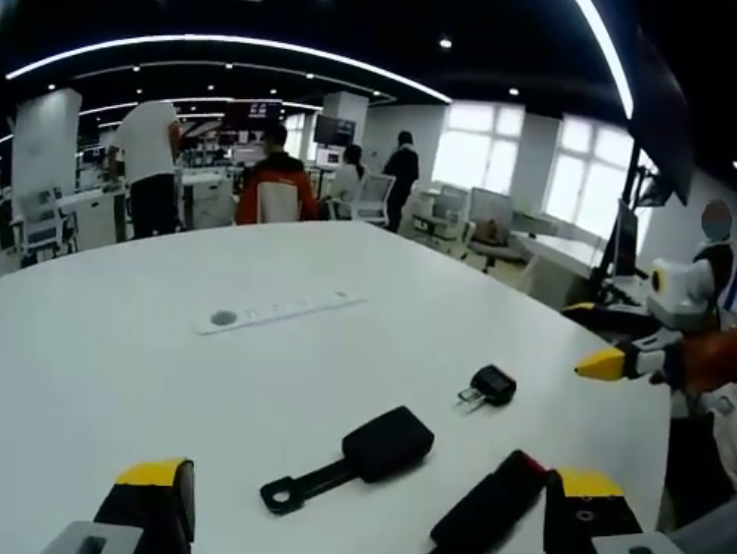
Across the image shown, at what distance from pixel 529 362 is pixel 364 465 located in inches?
14.04

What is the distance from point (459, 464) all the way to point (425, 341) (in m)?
0.23

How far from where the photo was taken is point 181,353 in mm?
337

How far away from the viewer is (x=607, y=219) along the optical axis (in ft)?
11.53

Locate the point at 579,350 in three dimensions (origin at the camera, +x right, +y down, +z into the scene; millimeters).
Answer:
(435, 134, 532)

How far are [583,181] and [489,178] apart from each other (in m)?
1.64

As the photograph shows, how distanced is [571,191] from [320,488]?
503.3 centimetres

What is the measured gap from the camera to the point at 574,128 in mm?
3702

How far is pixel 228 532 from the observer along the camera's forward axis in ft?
0.51

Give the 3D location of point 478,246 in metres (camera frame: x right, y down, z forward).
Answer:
(1.051, -0.312, 2.898)

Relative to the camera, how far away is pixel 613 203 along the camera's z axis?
11.238 feet

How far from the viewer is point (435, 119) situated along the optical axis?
5561mm

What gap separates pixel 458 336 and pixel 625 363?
0.29 m

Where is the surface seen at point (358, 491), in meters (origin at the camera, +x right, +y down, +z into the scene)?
(-0.008, 0.174, 0.216)

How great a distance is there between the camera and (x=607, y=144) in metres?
3.38

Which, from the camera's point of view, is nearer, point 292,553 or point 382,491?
point 292,553

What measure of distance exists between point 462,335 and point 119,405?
1.652ft

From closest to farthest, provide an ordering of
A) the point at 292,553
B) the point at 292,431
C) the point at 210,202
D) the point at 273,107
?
the point at 292,553, the point at 292,431, the point at 210,202, the point at 273,107

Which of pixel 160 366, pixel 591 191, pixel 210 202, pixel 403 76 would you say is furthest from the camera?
pixel 403 76

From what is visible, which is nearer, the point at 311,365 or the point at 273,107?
the point at 311,365

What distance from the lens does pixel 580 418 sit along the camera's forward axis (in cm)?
33.4

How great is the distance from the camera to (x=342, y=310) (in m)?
0.52
